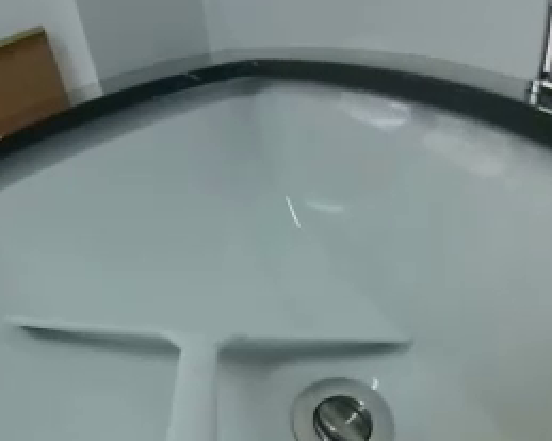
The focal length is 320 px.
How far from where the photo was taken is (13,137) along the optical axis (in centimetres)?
19.3

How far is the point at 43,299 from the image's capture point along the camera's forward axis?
7.71 inches

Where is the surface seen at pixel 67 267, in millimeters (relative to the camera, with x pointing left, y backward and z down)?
(155, -211, 27)

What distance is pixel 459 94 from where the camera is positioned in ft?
0.48

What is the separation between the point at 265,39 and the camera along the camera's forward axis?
0.41 m

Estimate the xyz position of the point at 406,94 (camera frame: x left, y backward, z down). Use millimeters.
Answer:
(-68, -174, -68)

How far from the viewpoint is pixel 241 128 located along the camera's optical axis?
27.8 cm

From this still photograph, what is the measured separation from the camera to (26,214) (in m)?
0.20

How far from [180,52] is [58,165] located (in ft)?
1.24

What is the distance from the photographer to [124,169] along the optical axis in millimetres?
237

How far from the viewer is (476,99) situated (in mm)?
141

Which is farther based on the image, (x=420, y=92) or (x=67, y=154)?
(x=67, y=154)

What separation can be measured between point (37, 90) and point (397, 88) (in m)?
0.81

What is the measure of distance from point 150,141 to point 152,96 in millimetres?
35

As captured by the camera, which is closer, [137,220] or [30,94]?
[137,220]

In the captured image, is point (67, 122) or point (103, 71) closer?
point (67, 122)

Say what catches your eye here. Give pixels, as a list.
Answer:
- drain (342, 418)
- squeegee (212, 346)

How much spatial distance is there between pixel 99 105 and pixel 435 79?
214mm
